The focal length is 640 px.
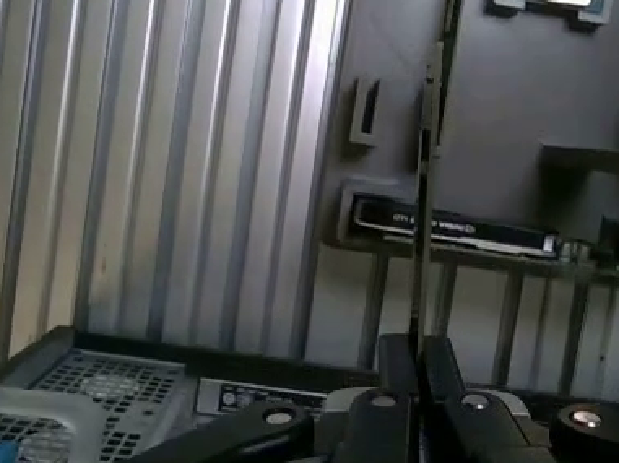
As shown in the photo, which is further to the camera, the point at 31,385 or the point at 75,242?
the point at 75,242

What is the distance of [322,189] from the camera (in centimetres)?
35.4

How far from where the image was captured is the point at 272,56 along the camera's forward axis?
34.8cm

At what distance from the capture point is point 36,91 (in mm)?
354

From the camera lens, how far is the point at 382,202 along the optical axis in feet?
0.95

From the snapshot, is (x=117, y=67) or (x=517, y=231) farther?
(x=117, y=67)

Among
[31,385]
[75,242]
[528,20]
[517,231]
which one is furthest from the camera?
[75,242]

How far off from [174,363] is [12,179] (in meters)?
0.13

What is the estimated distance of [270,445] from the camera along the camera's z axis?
0.10 metres

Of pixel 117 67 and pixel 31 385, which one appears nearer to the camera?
pixel 31 385

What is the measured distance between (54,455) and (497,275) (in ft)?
0.79

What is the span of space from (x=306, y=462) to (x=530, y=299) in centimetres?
29.5

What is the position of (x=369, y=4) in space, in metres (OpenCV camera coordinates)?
(0.032, -0.123, 0.335)

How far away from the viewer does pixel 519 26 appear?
0.34 metres

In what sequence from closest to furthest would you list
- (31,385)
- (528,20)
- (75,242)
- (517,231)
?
(517,231) < (31,385) < (528,20) < (75,242)

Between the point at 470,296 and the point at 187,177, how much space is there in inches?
6.85

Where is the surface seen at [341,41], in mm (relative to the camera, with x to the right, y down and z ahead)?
(18, -105, 345)

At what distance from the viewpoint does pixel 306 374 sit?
357 mm

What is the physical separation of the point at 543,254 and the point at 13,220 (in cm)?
27.7

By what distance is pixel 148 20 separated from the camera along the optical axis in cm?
34.5

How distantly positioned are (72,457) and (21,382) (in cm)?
8.9

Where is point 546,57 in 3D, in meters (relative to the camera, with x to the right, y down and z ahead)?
(0.131, -0.096, 0.337)

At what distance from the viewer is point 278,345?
37.2 centimetres
